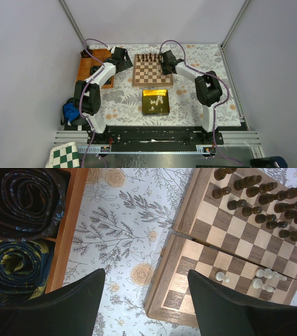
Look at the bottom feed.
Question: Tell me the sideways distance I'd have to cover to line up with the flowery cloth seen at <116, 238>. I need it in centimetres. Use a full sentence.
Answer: The side offset from the fingertips to the flowery cloth seen at <116, 238> works out to 5.1 cm left.

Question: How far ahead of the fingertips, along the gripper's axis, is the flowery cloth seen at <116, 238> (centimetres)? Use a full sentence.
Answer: Along the gripper's pointing direction, the flowery cloth seen at <116, 238> lies ahead of the fingertips by 9.2 cm.

